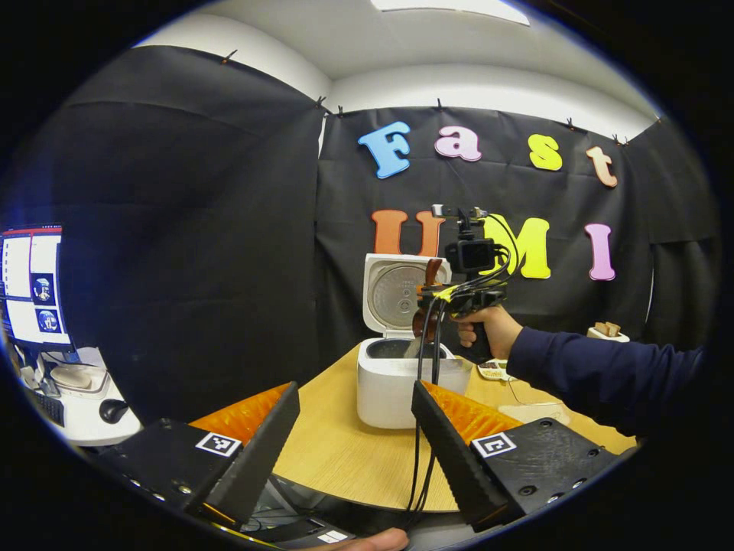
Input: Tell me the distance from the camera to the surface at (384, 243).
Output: 100.7 cm
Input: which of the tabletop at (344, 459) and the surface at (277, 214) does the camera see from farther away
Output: The surface at (277, 214)
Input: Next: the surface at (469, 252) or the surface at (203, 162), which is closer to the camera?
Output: The surface at (469, 252)
